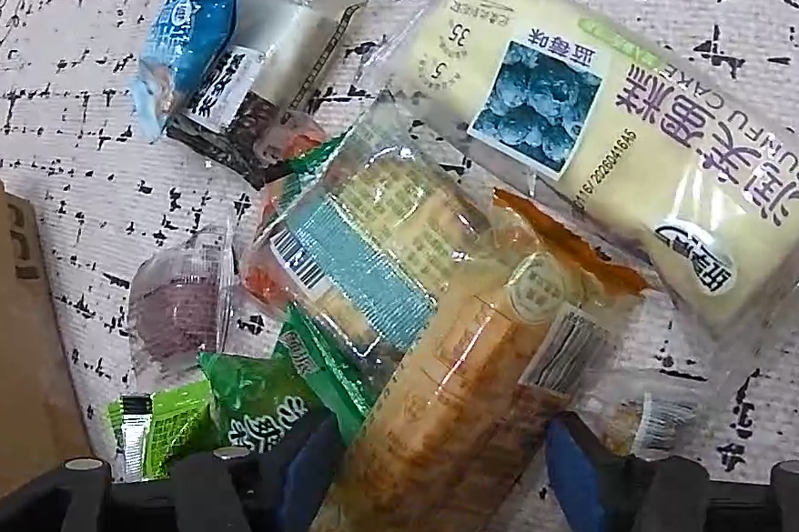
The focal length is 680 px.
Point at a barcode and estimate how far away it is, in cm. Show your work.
Position in the image: (571, 344)
Opposite edges: (543, 388), (589, 319)
Apparent span = sqrt((589 - 543)^2 + (388 - 319)^2) = 83 px
Physical span: about 1.8 cm
Distance = focal length * physical span / apparent span = 680 * 1.8 / 83 = 14.7 cm
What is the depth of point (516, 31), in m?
0.159
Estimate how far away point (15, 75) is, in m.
0.339
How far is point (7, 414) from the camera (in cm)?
21.1
